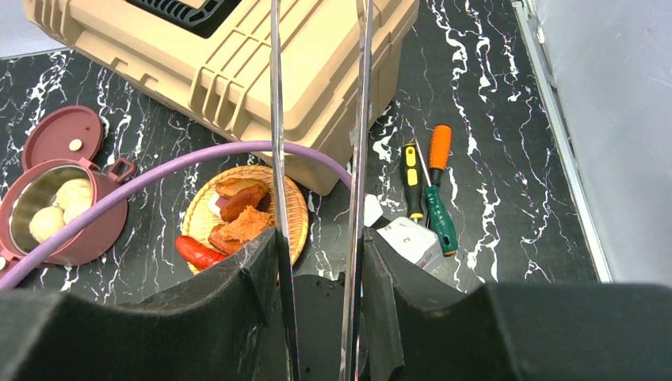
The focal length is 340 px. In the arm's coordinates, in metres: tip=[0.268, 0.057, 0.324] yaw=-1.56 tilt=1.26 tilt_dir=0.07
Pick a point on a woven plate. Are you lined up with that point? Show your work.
Woven plate: pixel (201, 220)
Going straight down, the gripper lands at: (368, 297)
Gap right in the image ≈ -0.229 m
Gap up in the image ≈ 0.108 m
Image right, in the arm's axes = (cos(yaw), sin(yaw)) = (cos(-1.56), sin(-1.56)) = (0.011, -1.000)
Image up, in the arm's axes = (-sin(yaw), cos(yaw)) = (1.000, 0.011)
Move = gap right × image right + gap up × image up = -0.229 × (0.011, -1.000) + 0.108 × (1.000, 0.011) = (0.105, 0.230) m
New position = tip + move = (0.268, 0.057) + (0.105, 0.230) = (0.373, 0.287) m
Length of the move = √(0.105² + 0.230²) = 0.253 m
Lined up (within 0.02 m)? 0.253 ≥ 0.02, so no
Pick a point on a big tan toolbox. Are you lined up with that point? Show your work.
Big tan toolbox: pixel (196, 67)
Going straight down, the gripper lands at: (368, 297)
Gap right in the image ≈ -0.133 m
Gap up in the image ≈ 0.186 m
Image right, in the arm's axes = (cos(yaw), sin(yaw)) = (cos(-1.56), sin(-1.56)) = (0.011, -1.000)
Image up, in the arm's axes = (-sin(yaw), cos(yaw)) = (1.000, 0.011)
Move = gap right × image right + gap up × image up = -0.133 × (0.011, -1.000) + 0.186 × (1.000, 0.011) = (0.185, 0.135) m
New position = tip + move = (0.268, 0.057) + (0.185, 0.135) = (0.453, 0.192) m
Length of the move = √(0.185² + 0.135²) = 0.229 m
Lined up (within 0.02 m)? 0.229 ≥ 0.02, so no
